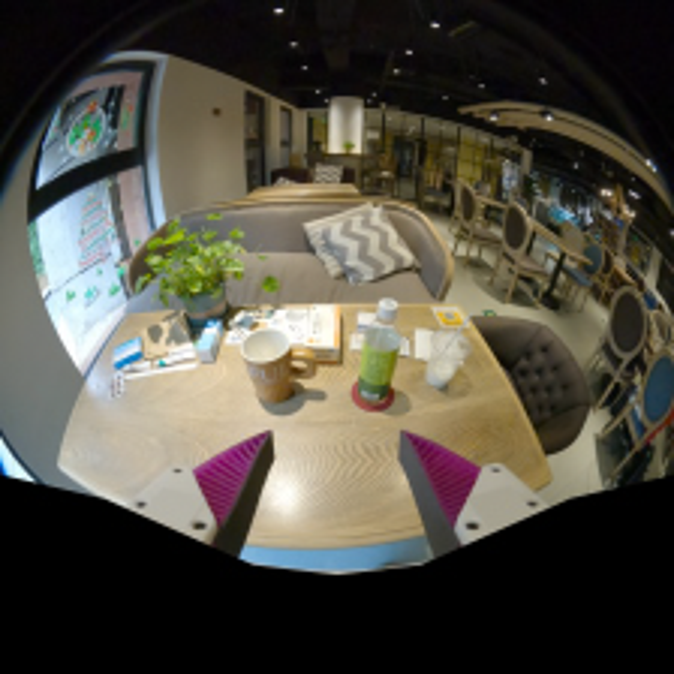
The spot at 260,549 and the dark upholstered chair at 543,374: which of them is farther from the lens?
the dark upholstered chair at 543,374
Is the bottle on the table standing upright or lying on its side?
The bottle is standing upright.
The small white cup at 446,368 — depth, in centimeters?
roughly 49.5 cm
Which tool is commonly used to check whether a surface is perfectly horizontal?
A spirit level
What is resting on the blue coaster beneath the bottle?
The coaster is red, not blue.
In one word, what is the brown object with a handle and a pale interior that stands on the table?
Mug
